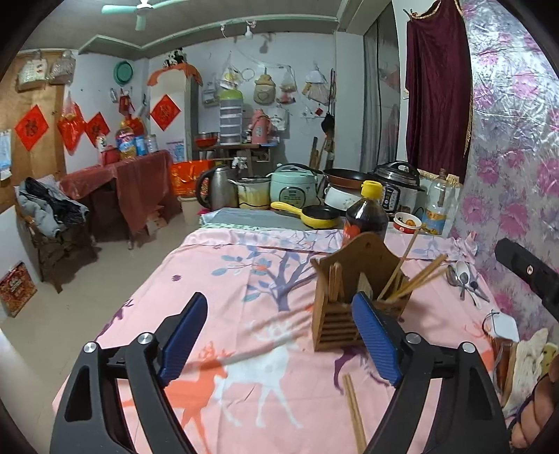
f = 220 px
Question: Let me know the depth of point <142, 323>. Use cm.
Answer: ~34.8 centimeters

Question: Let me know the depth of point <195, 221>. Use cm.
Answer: ~199.9 centimeters

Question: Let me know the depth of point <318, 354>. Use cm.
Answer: ~32.4 centimeters

